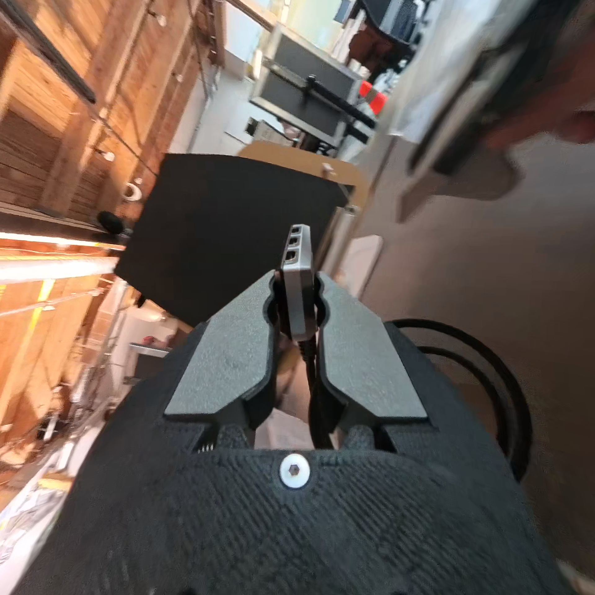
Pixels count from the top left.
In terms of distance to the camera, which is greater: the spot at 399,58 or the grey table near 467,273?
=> The farther one is the spot at 399,58.
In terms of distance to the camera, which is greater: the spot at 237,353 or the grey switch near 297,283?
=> The farther one is the grey switch near 297,283.
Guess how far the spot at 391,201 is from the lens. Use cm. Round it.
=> It's 44 centimeters away.
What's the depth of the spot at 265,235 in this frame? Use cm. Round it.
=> Roughly 38 centimeters from the viewpoint.
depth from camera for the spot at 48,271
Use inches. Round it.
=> 104 inches, roughly.
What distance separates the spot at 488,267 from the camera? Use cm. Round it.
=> Roughly 23 centimeters from the viewpoint.
